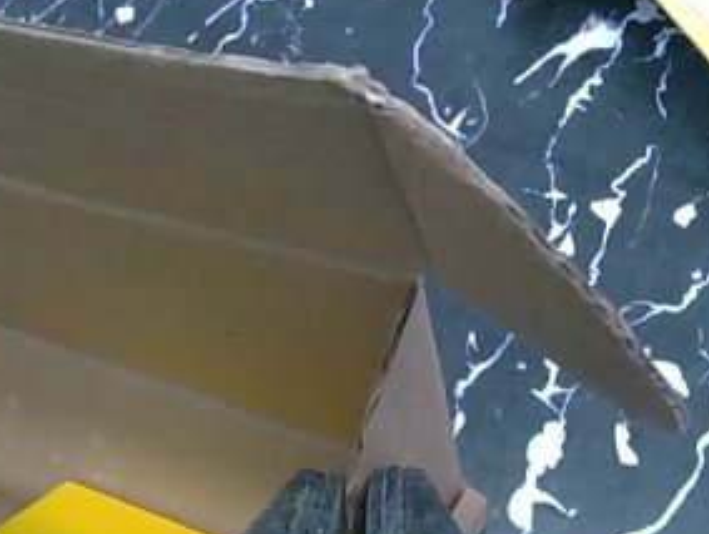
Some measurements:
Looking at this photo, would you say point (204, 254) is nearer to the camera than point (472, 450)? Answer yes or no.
yes
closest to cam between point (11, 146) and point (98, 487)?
Point (11, 146) is closest.
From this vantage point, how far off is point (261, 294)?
Approximately 15.6 cm.
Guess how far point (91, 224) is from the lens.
I'd say 15.7 cm.
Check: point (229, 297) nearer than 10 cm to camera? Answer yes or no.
no
